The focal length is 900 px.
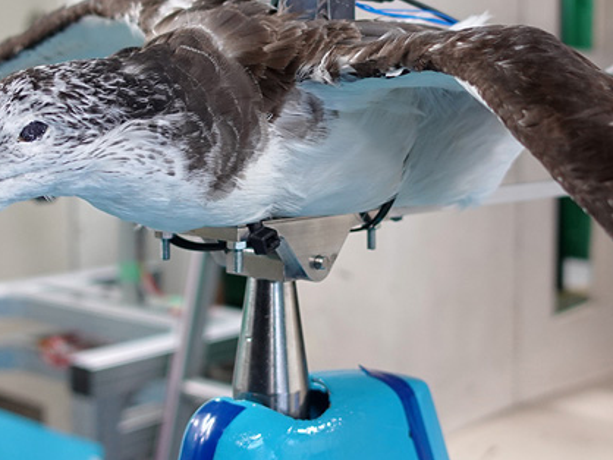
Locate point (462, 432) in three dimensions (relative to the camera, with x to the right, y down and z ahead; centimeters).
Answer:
(29, 37, 169)

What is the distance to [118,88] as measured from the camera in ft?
1.57

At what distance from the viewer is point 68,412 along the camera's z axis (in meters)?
2.37

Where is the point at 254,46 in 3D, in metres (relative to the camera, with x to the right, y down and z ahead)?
(-0.03, -0.11, 0.54)

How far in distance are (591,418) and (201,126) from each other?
4.93ft

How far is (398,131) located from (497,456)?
114 centimetres

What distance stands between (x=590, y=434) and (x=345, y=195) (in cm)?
131

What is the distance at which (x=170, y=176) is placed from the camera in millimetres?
481

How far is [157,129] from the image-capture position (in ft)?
1.58

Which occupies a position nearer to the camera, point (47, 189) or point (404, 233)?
point (47, 189)

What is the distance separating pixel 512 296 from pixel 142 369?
0.73 meters

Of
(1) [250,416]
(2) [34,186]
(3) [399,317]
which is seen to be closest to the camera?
(2) [34,186]

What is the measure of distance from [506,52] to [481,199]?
27 cm

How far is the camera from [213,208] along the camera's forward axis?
507 millimetres

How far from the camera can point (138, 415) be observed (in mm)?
1761

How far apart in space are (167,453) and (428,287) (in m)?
0.53

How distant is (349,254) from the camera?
1417 mm

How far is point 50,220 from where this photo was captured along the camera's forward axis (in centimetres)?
238

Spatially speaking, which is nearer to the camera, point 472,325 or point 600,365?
point 472,325

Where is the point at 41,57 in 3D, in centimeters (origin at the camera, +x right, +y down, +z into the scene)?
(-23, -15, 79)

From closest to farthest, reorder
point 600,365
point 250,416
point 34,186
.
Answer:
point 34,186 → point 250,416 → point 600,365

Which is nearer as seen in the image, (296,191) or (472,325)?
(296,191)

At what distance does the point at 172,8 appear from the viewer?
637 millimetres
